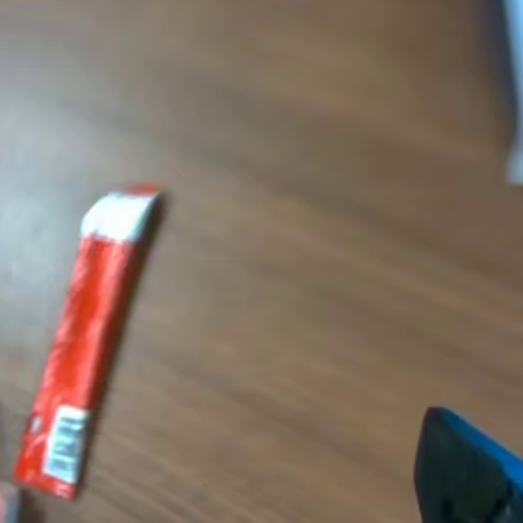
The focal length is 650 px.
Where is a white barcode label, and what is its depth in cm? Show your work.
Pixel: (64, 454)
Edges: (59, 477), (72, 407)
Apparent size = sqrt((72 - 59)^2 + (477 - 407)^2) = 71 px
Physical size ≈ 3.2 cm
Depth = focal length * physical size / apparent size = 650 * 3.2 / 71 = 29.3 cm
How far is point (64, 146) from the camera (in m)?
0.362
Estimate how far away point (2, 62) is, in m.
0.389
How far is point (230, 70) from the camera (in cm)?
35.9
